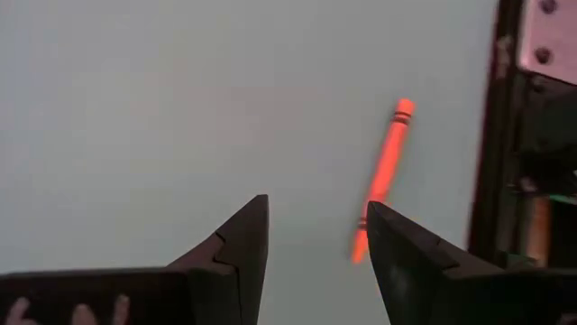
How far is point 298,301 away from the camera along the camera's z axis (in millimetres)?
137

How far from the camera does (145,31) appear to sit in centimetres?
14.1

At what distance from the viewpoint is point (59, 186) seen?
130mm

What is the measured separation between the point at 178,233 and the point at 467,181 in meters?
0.148

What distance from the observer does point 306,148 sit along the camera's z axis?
0.143 metres

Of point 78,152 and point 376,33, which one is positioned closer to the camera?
point 78,152

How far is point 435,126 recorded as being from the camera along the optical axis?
0.508 ft

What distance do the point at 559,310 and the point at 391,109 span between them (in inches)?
4.80

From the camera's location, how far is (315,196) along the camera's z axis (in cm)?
14.4

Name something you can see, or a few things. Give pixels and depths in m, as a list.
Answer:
- orange crayon (383, 176): 0.143 m

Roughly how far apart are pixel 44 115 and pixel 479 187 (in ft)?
0.707

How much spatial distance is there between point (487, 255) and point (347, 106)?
0.333 ft

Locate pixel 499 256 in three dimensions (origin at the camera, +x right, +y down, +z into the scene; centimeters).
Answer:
(10.3, 4.6, 14.5)

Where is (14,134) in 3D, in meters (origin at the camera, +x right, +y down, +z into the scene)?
(-0.125, -0.013, 0.130)

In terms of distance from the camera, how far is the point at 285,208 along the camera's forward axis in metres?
0.141

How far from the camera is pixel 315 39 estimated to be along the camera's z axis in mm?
150
